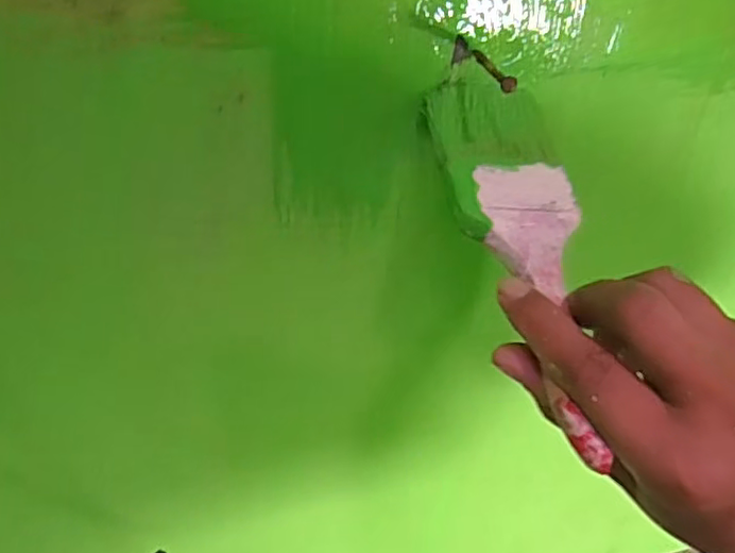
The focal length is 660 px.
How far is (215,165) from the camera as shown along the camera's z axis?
0.978 feet

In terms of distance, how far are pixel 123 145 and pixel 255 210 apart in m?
0.067

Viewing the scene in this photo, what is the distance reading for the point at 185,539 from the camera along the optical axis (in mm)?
466

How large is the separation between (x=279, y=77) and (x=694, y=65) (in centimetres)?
21.9

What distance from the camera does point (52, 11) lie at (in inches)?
9.68

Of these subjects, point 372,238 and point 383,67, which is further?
point 372,238

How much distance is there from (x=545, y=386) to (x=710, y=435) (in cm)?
5.6

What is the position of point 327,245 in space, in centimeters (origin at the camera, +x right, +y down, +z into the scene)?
(-2.1, -1.7, 34.9)

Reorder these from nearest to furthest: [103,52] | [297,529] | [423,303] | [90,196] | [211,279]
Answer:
[103,52] → [90,196] → [211,279] → [423,303] → [297,529]

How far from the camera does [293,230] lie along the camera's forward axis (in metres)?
0.335

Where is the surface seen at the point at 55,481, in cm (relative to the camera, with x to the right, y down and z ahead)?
(-19.0, 12.4, 39.9)

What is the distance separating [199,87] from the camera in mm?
275

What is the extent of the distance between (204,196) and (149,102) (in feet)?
0.163

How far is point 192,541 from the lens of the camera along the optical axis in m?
0.473

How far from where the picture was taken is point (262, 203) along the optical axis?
31.9 cm

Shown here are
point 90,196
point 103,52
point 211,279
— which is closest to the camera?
point 103,52

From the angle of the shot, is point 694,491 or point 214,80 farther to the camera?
point 214,80

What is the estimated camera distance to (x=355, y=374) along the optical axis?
41.2 centimetres

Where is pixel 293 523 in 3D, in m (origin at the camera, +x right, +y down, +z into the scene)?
(-0.057, 0.192, 0.508)

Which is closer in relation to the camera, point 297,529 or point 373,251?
point 373,251

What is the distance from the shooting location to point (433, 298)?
389 mm

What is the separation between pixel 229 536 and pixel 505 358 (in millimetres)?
328

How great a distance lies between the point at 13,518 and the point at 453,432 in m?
0.295
